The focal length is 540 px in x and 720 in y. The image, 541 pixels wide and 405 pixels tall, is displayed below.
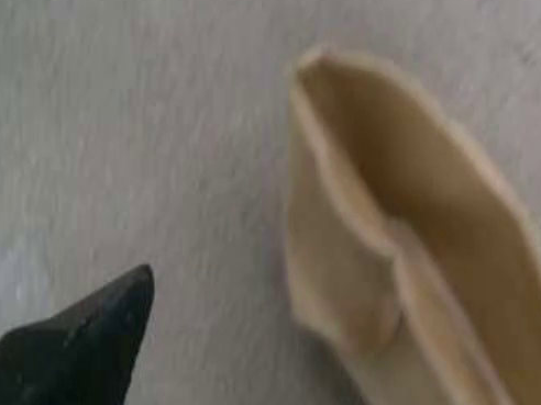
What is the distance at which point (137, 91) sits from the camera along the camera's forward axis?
9.05 inches

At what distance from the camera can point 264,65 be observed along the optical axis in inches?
9.17

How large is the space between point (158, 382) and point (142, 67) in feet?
0.313

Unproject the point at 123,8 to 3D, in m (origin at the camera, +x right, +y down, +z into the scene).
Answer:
(-0.059, -0.059, 0.239)

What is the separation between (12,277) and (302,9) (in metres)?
0.139

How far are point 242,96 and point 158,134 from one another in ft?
0.115

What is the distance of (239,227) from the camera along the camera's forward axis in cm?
21.9

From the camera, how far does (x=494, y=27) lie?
0.238m

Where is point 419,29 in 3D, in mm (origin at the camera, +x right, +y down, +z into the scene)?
(65, -57, 237)

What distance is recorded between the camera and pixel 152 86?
230 millimetres

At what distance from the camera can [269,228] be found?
0.219m

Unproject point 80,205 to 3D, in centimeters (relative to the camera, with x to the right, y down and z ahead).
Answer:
(-7.1, 0.2, 21.8)

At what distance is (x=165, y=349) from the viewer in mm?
212

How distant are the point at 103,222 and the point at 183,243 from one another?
0.030m

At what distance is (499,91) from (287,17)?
9.5 cm

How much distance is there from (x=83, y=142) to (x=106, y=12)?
0.043m

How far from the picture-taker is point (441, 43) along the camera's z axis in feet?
0.774

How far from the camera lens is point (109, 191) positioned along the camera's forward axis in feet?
0.721
